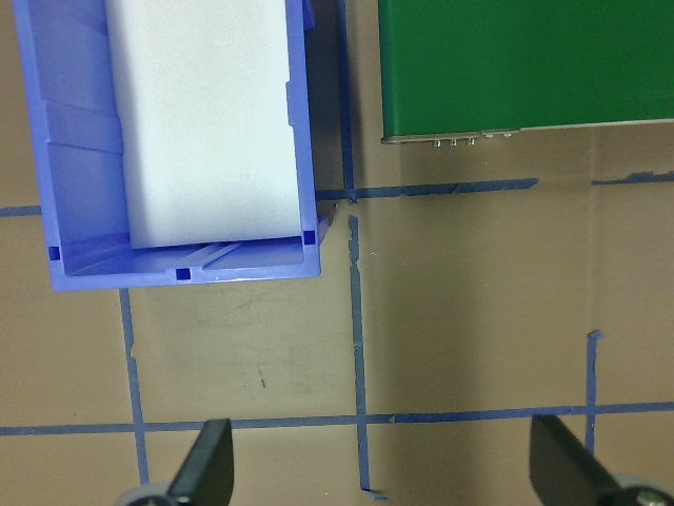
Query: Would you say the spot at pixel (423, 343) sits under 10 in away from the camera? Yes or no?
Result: no
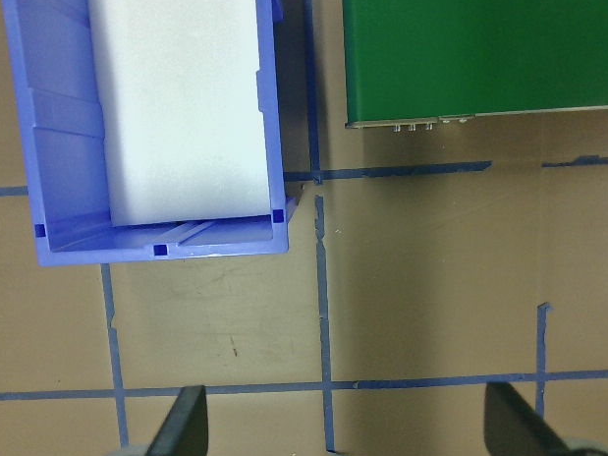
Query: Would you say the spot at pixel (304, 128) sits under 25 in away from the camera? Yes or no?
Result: yes
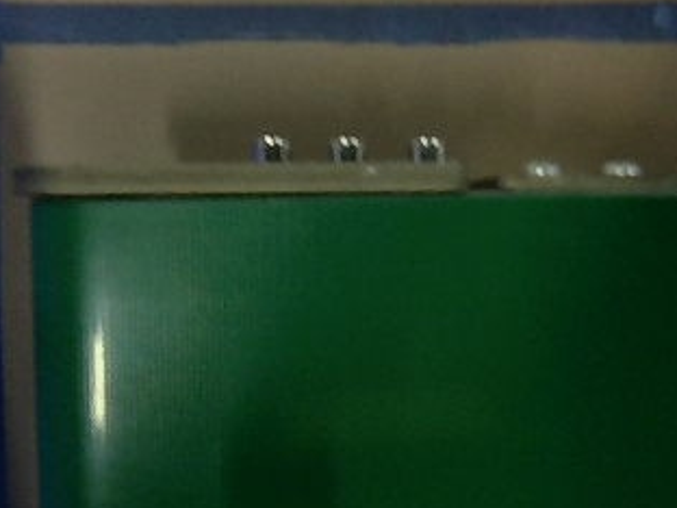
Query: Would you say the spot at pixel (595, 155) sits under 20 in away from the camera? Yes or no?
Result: yes
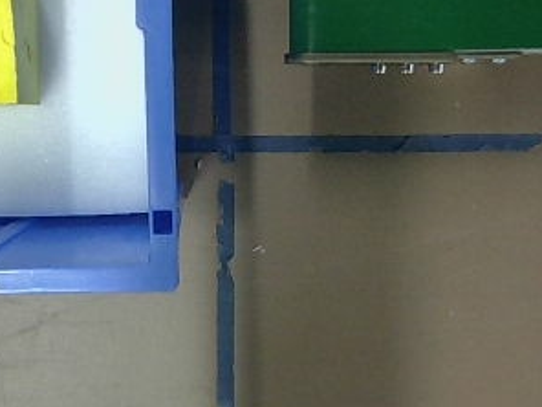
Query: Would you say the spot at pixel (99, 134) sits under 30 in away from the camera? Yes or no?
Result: yes
